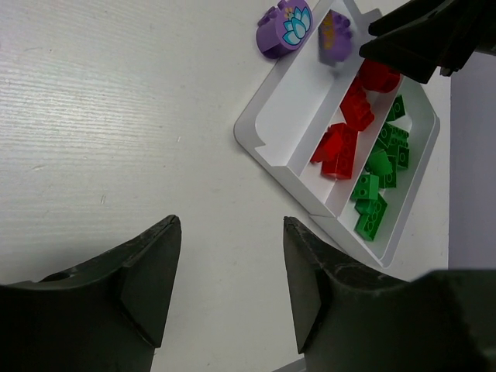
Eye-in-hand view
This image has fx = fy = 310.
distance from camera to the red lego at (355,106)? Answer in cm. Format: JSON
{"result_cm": 39}
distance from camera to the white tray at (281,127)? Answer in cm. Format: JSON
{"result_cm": 34}
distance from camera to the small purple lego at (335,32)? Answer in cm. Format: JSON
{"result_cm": 36}
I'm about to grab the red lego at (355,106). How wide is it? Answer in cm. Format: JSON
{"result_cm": 4}
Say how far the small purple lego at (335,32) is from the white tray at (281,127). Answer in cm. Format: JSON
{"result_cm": 14}
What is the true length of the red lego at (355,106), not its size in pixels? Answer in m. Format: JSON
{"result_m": 0.06}
